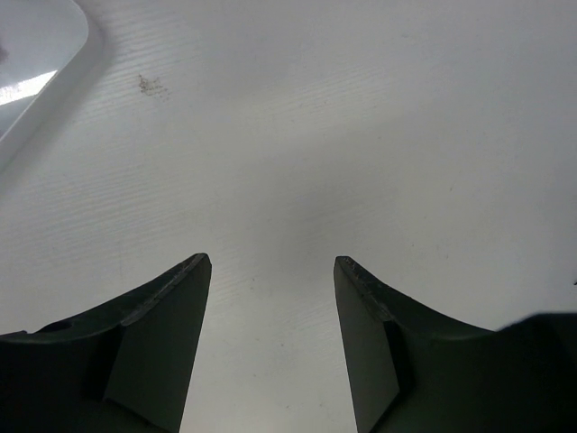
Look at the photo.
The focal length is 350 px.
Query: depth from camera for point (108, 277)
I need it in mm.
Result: The depth is 276 millimeters.
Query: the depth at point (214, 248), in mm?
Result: That's 289 millimeters.
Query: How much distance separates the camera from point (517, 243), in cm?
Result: It's 36.2 centimeters away.
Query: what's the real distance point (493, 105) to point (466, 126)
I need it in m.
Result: Best guess: 0.032 meters.
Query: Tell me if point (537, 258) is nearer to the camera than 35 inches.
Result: yes
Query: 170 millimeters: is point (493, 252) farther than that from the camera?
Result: yes
